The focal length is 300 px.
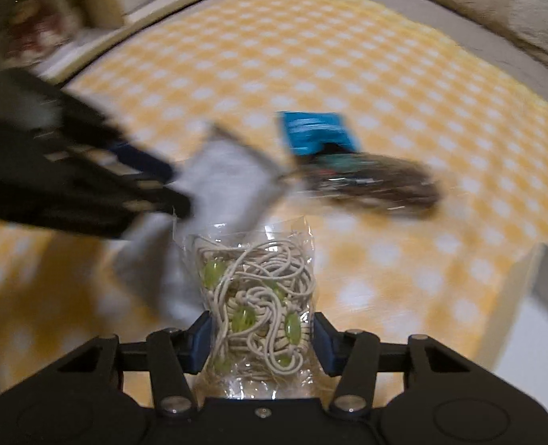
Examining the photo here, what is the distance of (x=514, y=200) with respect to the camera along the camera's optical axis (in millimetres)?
220

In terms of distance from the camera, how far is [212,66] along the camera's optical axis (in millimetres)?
311

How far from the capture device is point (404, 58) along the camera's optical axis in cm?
33.9

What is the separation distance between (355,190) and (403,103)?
0.507ft

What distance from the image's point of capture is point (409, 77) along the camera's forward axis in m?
0.32

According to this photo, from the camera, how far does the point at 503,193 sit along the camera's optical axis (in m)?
0.23

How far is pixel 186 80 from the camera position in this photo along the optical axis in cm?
29.8

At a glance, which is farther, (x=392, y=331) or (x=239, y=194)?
(x=239, y=194)

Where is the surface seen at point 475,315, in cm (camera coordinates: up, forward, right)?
(-6.3, 17.0, 14.4)

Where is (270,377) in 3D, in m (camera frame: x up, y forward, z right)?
(-0.069, 0.121, -0.001)

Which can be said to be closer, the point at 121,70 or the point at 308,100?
the point at 308,100

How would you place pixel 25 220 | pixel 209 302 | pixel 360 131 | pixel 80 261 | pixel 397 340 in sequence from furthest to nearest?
1. pixel 360 131
2. pixel 80 261
3. pixel 397 340
4. pixel 209 302
5. pixel 25 220

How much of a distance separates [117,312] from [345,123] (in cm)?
24.4

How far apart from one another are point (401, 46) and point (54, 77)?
20.34 inches

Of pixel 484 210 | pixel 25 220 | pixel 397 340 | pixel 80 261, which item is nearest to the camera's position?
pixel 25 220

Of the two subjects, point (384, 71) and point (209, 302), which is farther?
point (384, 71)

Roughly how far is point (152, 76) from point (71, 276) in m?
0.25

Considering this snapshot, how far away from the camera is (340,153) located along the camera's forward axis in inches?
9.11

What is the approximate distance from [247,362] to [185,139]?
0.20 metres

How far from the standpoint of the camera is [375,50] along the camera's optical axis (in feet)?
1.13

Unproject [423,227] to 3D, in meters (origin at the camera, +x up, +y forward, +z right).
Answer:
(-0.002, 0.209, 0.114)

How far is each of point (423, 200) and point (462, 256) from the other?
0.173ft

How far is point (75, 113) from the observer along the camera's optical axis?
0.457 ft
